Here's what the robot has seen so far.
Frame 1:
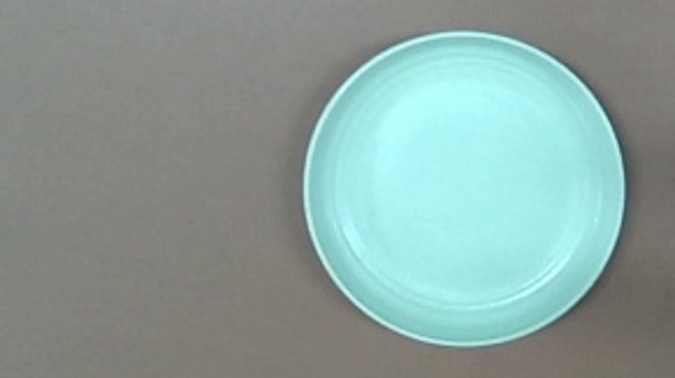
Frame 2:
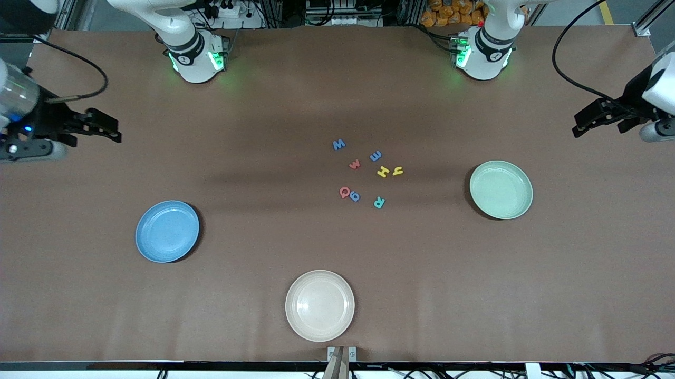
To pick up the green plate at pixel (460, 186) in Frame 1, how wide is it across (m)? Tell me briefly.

About 0.201 m, judging by the image.

